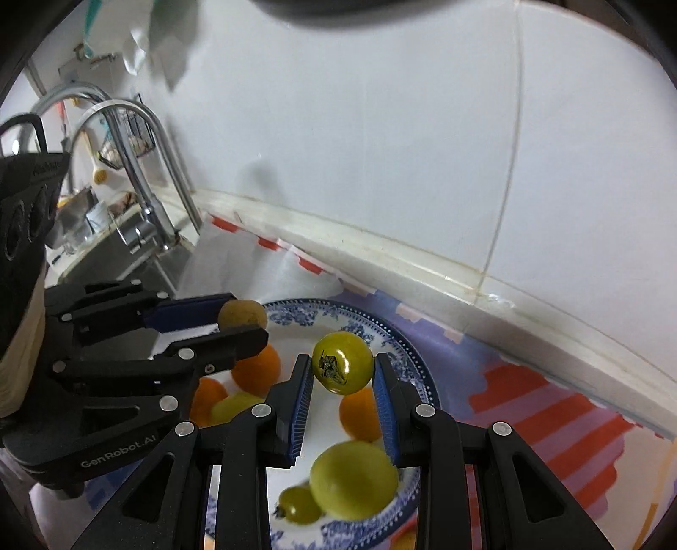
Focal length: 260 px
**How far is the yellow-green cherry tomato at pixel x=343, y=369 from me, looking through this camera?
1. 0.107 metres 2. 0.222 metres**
1.

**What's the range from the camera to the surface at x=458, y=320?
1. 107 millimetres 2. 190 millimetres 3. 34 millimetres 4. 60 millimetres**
2.

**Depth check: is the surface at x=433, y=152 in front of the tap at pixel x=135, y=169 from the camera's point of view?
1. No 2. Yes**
2.

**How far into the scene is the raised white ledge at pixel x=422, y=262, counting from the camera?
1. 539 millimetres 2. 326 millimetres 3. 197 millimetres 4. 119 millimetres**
3.

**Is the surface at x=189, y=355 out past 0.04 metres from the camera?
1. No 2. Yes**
2.

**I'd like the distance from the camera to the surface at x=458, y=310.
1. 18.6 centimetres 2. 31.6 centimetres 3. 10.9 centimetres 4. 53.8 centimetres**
1.

